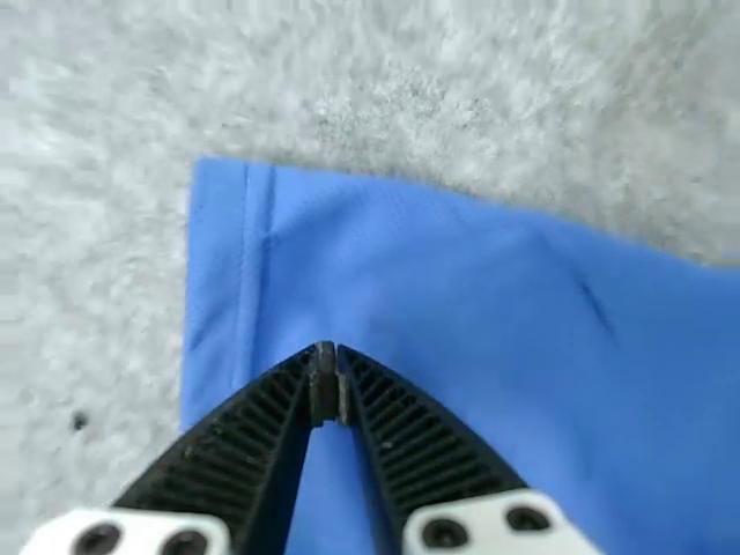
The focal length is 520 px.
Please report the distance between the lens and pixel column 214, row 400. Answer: 0.138 metres.
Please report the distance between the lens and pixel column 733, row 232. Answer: 0.135 metres.
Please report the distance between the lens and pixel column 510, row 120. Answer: 0.128 metres.
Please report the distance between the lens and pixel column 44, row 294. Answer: 0.137 metres.
